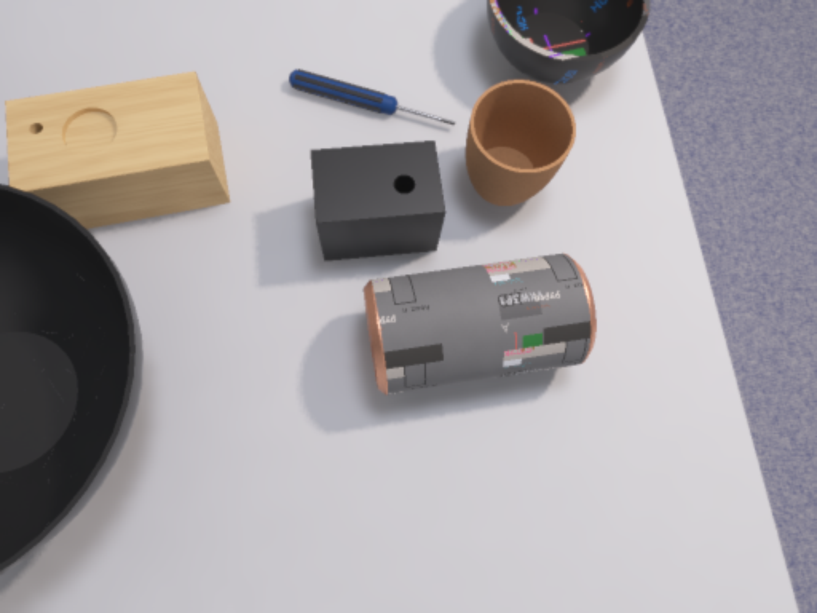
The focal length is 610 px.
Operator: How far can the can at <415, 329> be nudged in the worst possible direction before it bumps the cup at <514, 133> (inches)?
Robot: 1.7 inches
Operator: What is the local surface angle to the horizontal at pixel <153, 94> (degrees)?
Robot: 0°
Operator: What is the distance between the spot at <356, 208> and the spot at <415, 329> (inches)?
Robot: 3.2 inches
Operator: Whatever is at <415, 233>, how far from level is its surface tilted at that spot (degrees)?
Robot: 90°
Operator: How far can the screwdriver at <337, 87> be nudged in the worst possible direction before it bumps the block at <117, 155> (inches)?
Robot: 2.2 inches
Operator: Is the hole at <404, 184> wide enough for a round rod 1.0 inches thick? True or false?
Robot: False
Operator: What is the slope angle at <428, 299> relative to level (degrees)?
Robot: 15°
